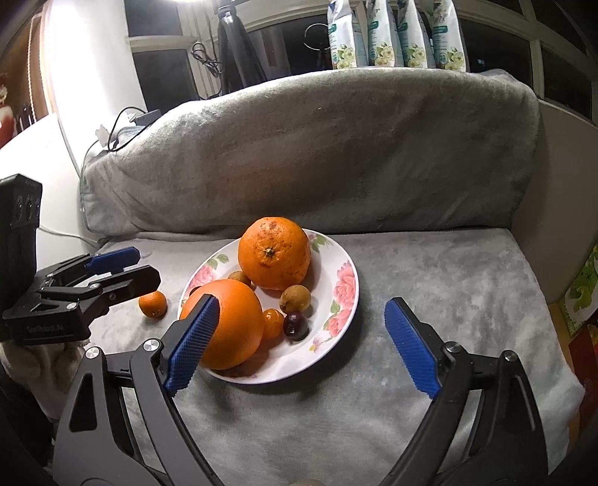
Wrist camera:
Q: Of the dark fruit at column 295, row 326 and the floral plate, which sits deeper in the scene?
A: the floral plate
Q: In the real world, how wide is the small brown fruit at column 295, row 299?
A: approximately 2.8 cm
Q: What's the depth to the small brown fruit at column 295, row 299?
A: approximately 19.5 cm
